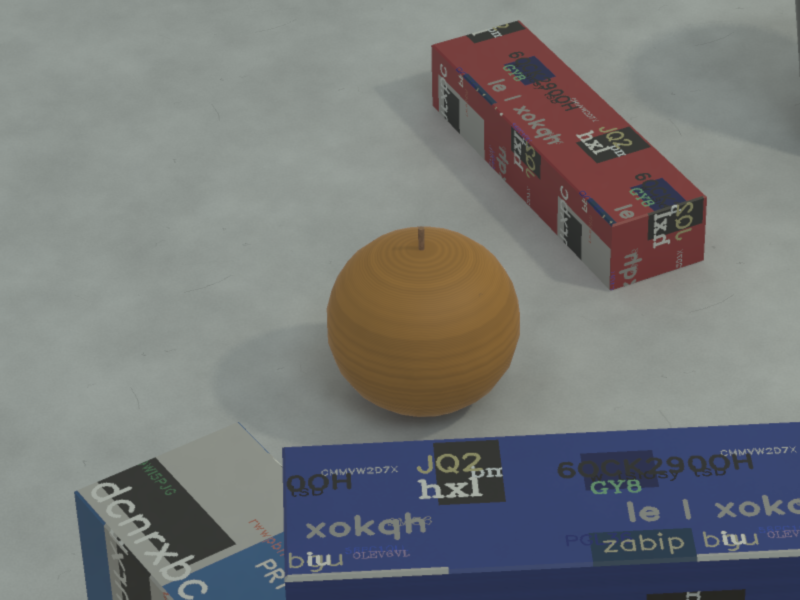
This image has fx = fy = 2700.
The spot at (577, 296) and the box at (569, 155): distance?
Around 2.7 in
Looking at this photo, what's the depth of the spot at (577, 296)?
Around 46.4 in
Estimate the true distance between the spot at (555, 581) and the spot at (231, 539).
Around 8.1 in
What's farther from the viewpoint: the spot at (231, 539) or the box at (569, 155)?
The box at (569, 155)
Looking at this photo, is the spot at (555, 581) or the spot at (117, 461) farther from where the picture was taken?
The spot at (117, 461)
From the camera, how far is the spot at (608, 165)?
Around 47.1 in
